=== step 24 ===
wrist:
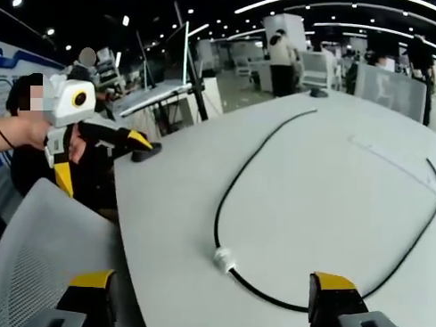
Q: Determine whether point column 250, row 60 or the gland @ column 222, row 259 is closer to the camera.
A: gland @ column 222, row 259
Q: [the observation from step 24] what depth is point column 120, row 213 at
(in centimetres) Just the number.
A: 33.6
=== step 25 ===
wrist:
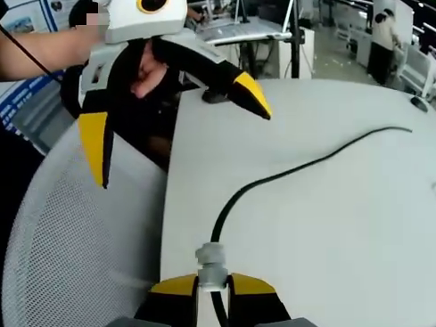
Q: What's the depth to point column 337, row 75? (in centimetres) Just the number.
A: 218.0
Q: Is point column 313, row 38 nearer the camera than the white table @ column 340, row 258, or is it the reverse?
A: white table @ column 340, row 258
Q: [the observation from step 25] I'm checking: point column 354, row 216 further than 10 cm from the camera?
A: yes
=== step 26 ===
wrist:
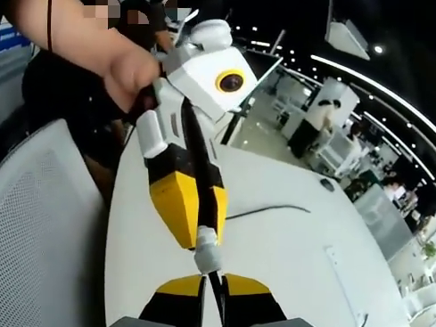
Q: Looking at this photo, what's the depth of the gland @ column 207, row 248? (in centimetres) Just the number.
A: 10.7
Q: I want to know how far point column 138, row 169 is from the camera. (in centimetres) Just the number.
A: 41.7
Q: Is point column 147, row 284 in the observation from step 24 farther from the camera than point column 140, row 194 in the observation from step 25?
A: no
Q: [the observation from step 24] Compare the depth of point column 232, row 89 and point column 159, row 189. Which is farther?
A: point column 232, row 89
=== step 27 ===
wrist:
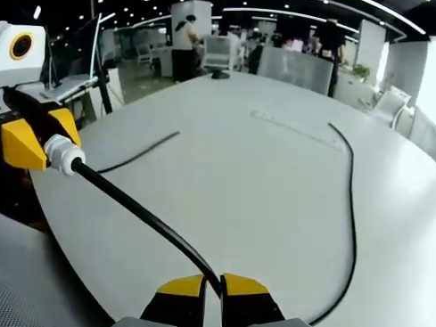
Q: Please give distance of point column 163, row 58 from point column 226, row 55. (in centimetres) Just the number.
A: 193.7
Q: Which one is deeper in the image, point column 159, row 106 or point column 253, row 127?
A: point column 159, row 106
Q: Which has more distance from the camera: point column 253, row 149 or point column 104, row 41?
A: point column 104, row 41
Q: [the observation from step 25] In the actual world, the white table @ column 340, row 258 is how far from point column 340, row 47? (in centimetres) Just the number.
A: 503.4
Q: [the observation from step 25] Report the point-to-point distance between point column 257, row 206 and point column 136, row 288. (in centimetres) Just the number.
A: 21.5
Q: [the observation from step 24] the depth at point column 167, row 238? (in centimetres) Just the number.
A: 26.8
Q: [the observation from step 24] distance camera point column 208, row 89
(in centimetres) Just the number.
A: 188.9
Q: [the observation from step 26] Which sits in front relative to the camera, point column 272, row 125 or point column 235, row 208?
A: point column 235, row 208
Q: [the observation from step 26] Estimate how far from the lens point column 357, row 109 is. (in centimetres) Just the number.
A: 400.6
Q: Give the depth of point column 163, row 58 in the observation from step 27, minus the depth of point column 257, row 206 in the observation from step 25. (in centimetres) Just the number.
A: 335.7
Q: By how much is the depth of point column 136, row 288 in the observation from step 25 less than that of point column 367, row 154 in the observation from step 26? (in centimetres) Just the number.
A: 259.0
